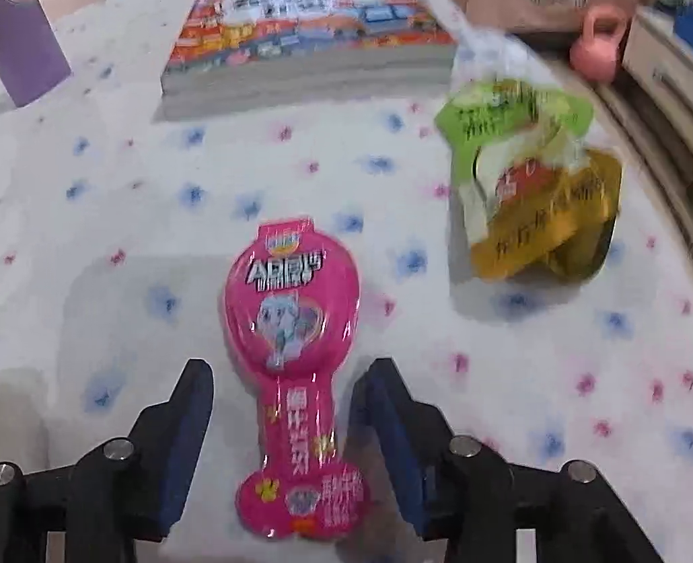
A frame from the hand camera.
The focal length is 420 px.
Tell me the distance from the viewpoint to the spot at (135, 57). Give it in centimetres. Return JSON. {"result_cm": 26.0}
Could you estimate how far the spot at (575, 111) is from the camera? Give it in centimetres. Return JSON. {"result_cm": 16.1}
Give the 3D distance separating the spot at (107, 422) and the spot at (13, 77). Give it in centimetres. Return JSON. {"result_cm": 31.1}
If you measured from the camera, would the spot at (334, 358) or the spot at (13, 77) be closer? Return JSON. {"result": "spot at (334, 358)"}
Where along the depth axis is the spot at (539, 498), counting from the camera? Give it in centimetres. Return JSON. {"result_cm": 7.0}
How far is the spot at (237, 214) from me, looking through this camera? Give it in centimetres. Return JSON. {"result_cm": 16.3}
Based on this photo, what's the distance between the spot at (575, 111) and the spot at (237, 214)? Give it in centimetres. Return JSON. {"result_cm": 16.1}
